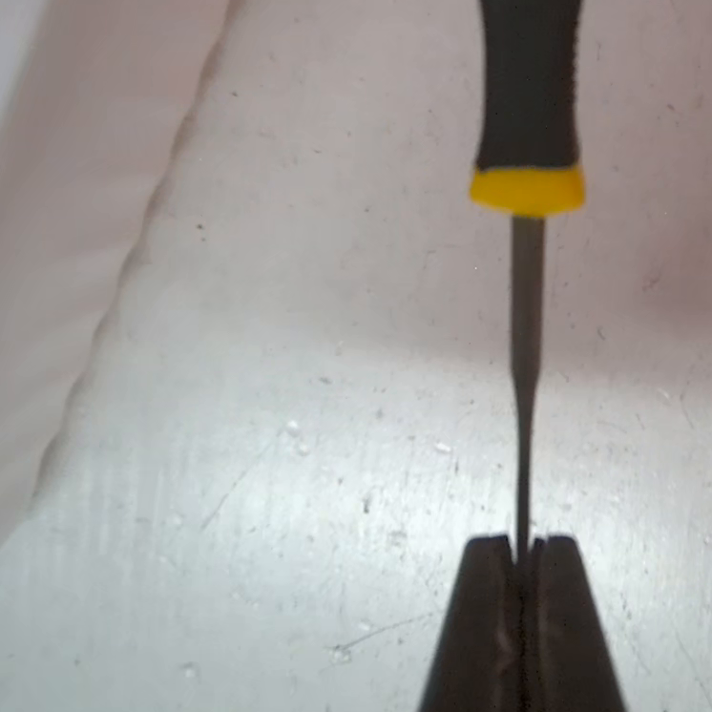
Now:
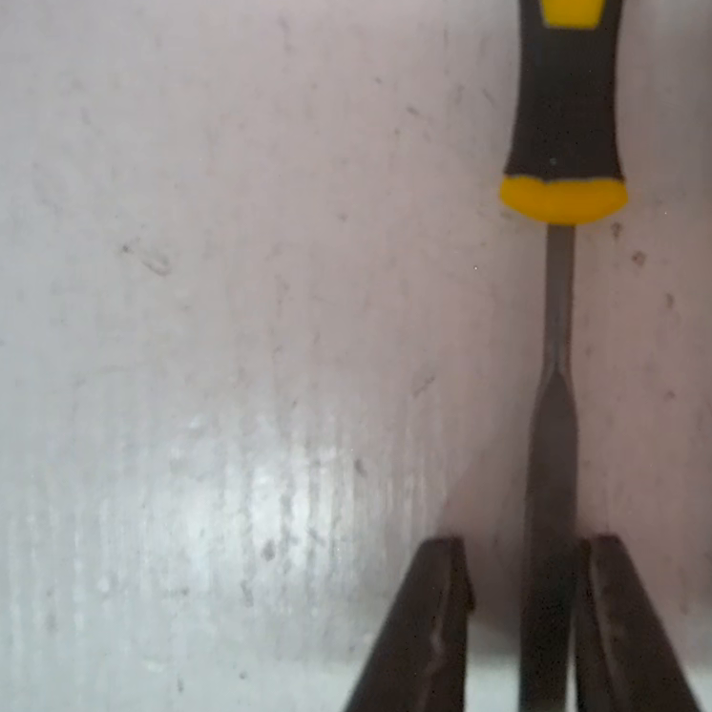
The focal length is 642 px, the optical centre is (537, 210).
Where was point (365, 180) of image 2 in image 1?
[634, 147]
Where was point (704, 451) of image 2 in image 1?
out of view
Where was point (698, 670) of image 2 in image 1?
out of view
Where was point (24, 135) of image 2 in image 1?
[428, 91]
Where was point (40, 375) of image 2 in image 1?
[408, 244]
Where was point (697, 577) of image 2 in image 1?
out of view
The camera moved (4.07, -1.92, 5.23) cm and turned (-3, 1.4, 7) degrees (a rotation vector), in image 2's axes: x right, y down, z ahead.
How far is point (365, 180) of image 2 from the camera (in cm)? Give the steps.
Same point in image 1: (634, 147)
Lens distortion: small
Without the rotation = (634, 147) rotated by (3, -1.4, -7) degrees = (608, 103)
Parallax in x = 608 - 365 = 243 px
Pixels from centre = 608 - 537 = 71 px
Depth = (focal length * move right - pixels from centre * move ahead) / parallax = (642 * 4.07 - 71 * 5.23) / 243 = (2612.94 - 371.33) / 243 = 2241.61 / 243 = 9.2 cm
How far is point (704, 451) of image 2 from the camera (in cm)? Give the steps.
Same point in image 1: out of view, so can't triangulate
Estimated depth ≈ 9.8 cm
